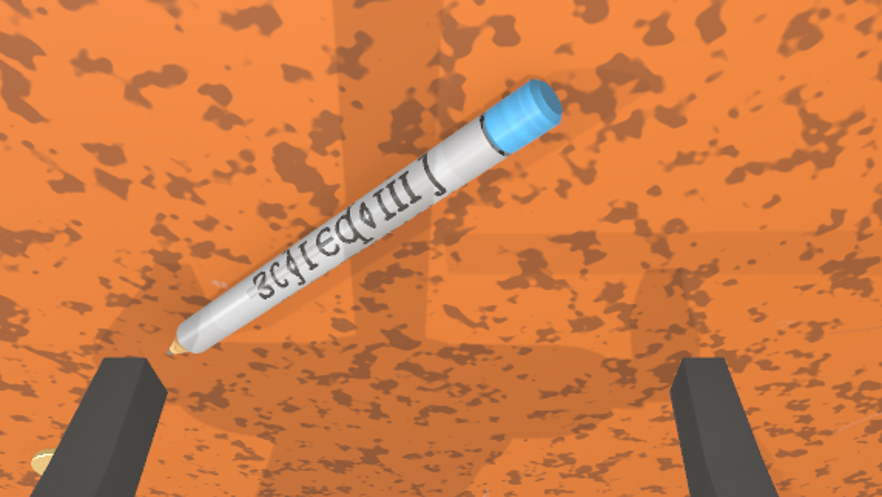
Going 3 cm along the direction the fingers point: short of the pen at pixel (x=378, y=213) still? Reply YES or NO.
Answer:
NO.
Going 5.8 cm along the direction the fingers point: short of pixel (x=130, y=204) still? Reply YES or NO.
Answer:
NO.
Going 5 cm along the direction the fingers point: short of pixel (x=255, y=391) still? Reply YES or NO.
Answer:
NO.
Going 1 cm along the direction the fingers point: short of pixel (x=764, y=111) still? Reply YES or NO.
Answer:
YES.
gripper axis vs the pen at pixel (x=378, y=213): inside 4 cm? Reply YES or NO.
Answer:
YES.
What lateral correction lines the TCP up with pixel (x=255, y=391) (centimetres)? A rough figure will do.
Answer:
5 to the left
